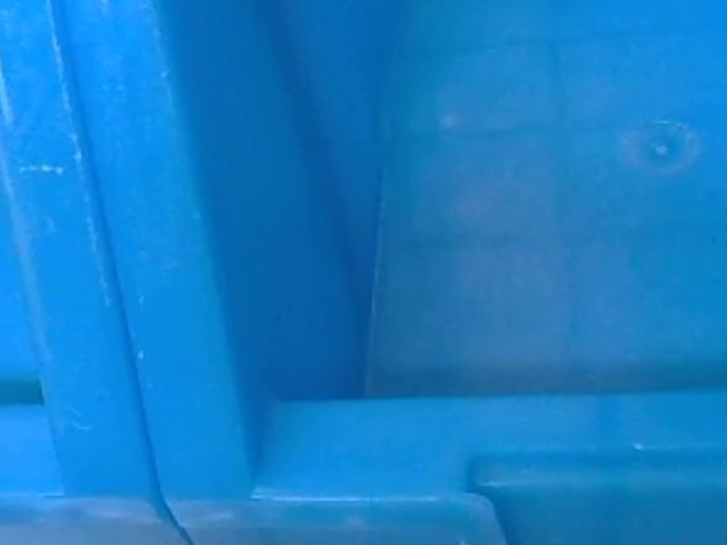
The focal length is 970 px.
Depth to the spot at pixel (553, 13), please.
25.8 cm.
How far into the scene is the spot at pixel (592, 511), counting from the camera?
12.1 cm.
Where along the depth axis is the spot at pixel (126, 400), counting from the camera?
11.8 cm.
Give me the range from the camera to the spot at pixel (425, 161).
23.0 cm.
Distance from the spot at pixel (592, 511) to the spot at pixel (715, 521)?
1.6 cm.
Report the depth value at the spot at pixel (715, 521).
12.1 cm.
